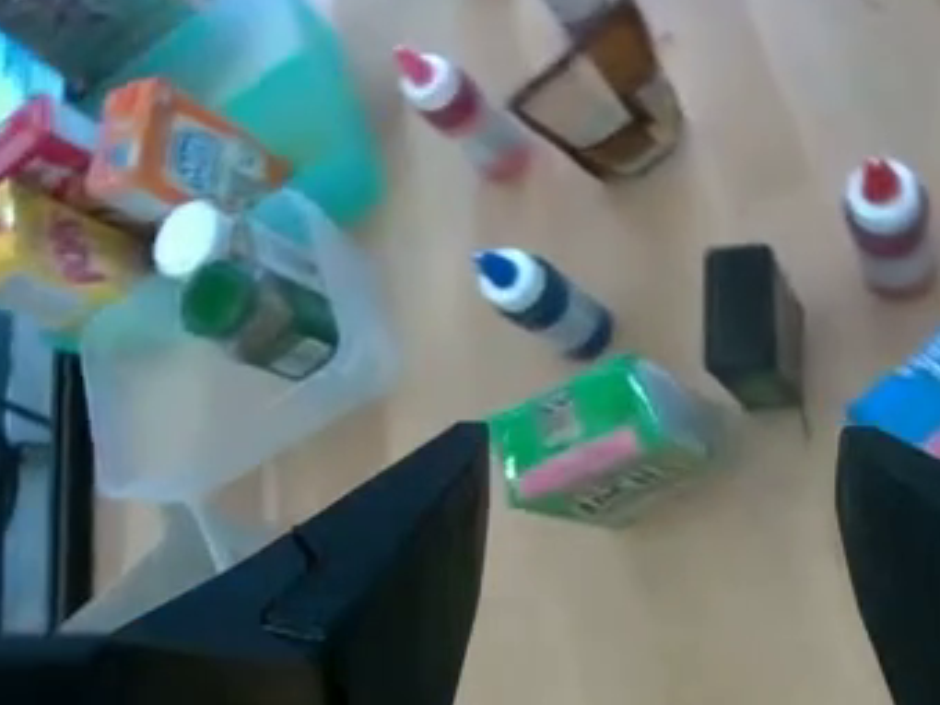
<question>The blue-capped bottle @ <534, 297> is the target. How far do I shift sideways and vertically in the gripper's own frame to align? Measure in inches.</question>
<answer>The sideways and vertical offset from the gripper's axis to the blue-capped bottle @ <534, 297> is 1.2 inches left and 3.3 inches down.</answer>
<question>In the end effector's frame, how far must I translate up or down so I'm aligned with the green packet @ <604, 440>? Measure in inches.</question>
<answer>For the arm to point straight at the green packet @ <604, 440>, its up/down shift in the tool frame is 4.4 inches down.</answer>
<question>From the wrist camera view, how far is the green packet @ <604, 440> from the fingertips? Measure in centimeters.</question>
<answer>Distance from the claw tips to the green packet @ <604, 440> is estimated at 23.9 centimeters.</answer>
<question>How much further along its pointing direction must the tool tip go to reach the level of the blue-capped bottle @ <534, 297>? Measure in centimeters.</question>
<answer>The forward offset of the blue-capped bottle @ <534, 297> from the gripper's fingertips along the approach axis is 30.4 centimeters.</answer>
